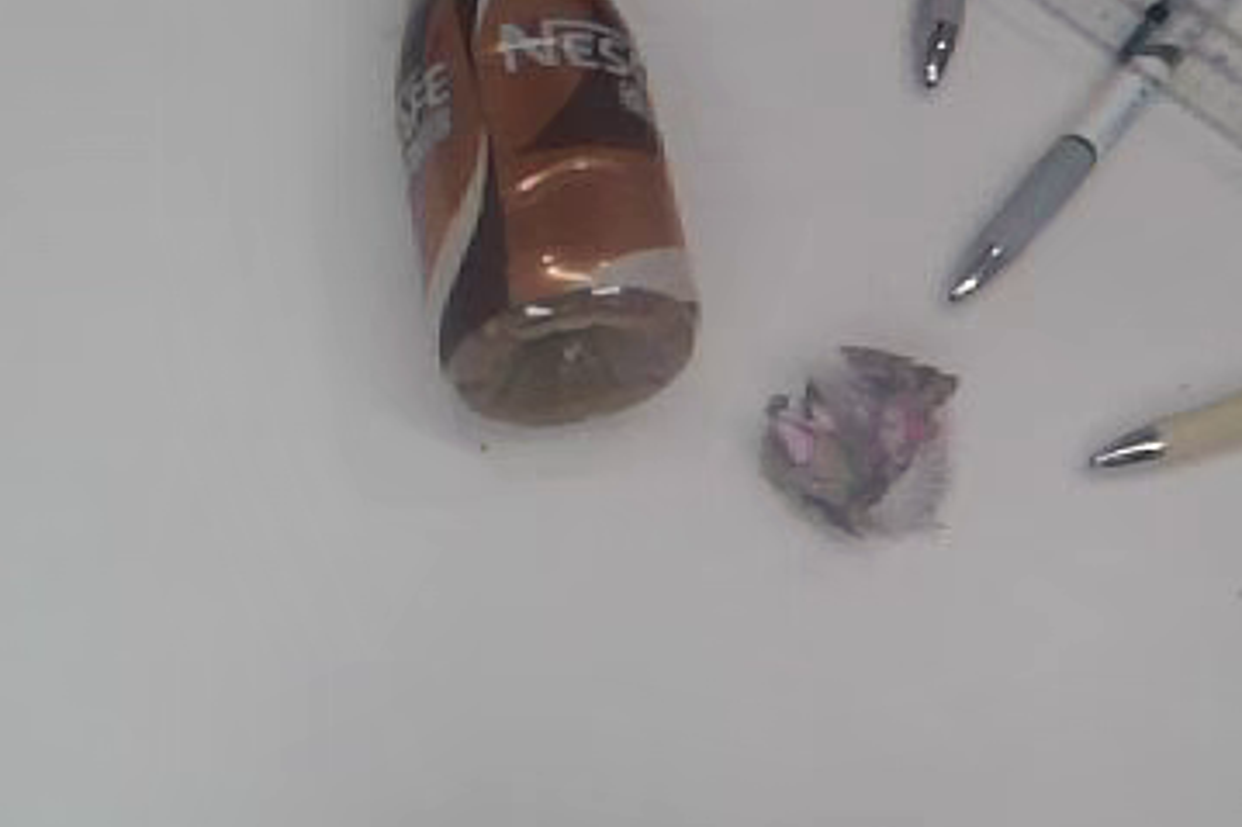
### the paper ball how wide
Answer in cm.
Around 4 cm.

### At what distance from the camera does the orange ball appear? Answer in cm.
Not in this picture.

